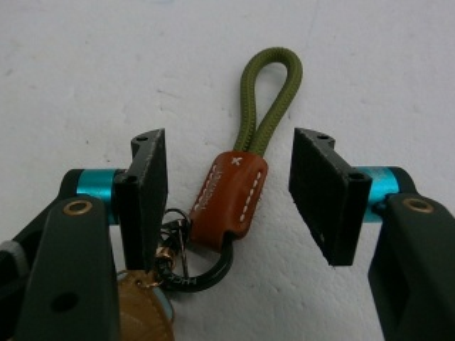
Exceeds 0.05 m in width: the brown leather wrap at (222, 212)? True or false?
false

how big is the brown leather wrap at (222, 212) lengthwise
Approximately 3.8 cm.

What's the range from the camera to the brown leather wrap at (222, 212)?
Depth: 11.2 cm.

